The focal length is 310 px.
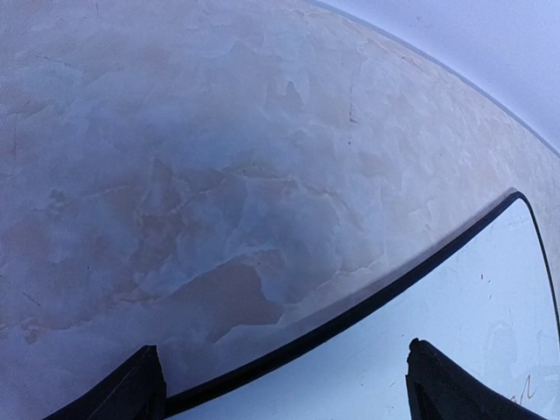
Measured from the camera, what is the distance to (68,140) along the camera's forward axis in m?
0.103

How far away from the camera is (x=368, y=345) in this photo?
129 mm

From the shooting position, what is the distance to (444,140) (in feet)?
0.629

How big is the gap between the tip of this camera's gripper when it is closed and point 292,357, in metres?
0.023

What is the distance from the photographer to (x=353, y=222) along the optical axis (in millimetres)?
143

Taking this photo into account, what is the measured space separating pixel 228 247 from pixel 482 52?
29.7 cm

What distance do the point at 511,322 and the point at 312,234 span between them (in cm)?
18.2

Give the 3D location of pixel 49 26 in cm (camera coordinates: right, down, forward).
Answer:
(-12.1, -9.6, 10.9)

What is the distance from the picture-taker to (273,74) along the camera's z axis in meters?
0.149

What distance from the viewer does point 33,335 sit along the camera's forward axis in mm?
81

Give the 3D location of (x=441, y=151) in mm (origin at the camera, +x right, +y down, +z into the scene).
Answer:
(107, -39, 186)

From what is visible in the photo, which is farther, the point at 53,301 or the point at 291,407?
the point at 291,407

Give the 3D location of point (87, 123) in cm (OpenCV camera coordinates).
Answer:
(-8.0, -3.6, 10.8)

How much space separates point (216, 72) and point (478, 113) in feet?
0.744

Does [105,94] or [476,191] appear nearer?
[105,94]

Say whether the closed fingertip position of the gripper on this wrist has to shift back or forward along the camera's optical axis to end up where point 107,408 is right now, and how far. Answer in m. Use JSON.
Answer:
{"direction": "back", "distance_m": 0.036}

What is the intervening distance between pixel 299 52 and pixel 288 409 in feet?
0.590

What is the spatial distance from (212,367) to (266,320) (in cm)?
2.8

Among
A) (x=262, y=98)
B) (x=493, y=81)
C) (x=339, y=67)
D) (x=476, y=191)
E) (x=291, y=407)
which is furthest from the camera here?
(x=493, y=81)

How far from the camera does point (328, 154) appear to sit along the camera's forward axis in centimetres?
14.8

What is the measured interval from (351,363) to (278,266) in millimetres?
56

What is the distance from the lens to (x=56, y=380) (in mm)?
79

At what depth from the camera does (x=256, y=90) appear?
5.61 inches

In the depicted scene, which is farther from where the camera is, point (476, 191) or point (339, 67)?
point (476, 191)

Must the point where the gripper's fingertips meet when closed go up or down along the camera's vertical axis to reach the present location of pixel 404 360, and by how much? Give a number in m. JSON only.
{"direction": "down", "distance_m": 0.024}

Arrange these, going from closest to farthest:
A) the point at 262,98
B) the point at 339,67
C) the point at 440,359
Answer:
the point at 440,359, the point at 262,98, the point at 339,67

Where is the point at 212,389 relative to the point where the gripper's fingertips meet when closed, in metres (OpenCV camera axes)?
(-0.027, 0.016, 0.007)
